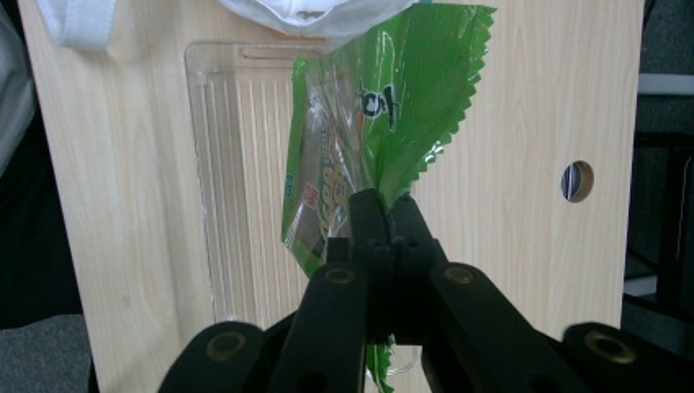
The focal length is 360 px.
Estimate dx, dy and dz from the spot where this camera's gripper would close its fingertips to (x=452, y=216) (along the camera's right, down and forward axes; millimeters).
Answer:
(103, 15, 263)

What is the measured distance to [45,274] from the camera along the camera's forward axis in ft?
1.14

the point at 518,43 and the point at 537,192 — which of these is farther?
the point at 537,192

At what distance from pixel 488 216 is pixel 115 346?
377 mm

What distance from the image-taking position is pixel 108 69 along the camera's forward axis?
0.27 metres

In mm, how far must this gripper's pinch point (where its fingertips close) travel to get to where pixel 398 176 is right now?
30

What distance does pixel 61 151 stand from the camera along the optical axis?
0.27 m

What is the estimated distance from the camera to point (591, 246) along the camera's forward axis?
436 millimetres

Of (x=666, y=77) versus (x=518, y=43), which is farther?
(x=666, y=77)

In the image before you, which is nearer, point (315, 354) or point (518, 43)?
point (315, 354)

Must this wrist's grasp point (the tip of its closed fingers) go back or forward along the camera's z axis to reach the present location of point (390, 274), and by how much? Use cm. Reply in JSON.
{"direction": "back", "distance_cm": 3.6}

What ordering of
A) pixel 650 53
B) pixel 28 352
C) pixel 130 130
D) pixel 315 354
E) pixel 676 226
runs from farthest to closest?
pixel 650 53 → pixel 28 352 → pixel 676 226 → pixel 130 130 → pixel 315 354

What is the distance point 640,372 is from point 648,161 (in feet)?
5.03

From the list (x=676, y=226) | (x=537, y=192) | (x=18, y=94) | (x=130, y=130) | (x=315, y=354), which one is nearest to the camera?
(x=315, y=354)

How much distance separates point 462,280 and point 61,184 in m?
0.32

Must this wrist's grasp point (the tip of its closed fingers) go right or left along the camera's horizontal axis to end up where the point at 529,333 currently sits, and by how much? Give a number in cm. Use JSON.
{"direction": "right", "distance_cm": 1.9}

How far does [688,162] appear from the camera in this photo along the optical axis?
78.4cm

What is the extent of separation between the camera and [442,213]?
1.219 feet

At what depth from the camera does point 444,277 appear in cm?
7.0

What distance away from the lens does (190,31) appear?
285 millimetres

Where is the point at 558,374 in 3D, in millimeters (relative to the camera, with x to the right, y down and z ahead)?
(28, 24, 47)

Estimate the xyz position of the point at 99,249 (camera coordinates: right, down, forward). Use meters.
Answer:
(-0.203, 0.044, 0.289)

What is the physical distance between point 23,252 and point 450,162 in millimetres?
425

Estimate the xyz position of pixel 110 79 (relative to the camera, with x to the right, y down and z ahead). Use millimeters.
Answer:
(-184, -91, 275)

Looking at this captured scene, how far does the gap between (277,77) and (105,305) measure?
0.788 ft

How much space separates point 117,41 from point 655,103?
1594 mm

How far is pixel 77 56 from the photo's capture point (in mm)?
267
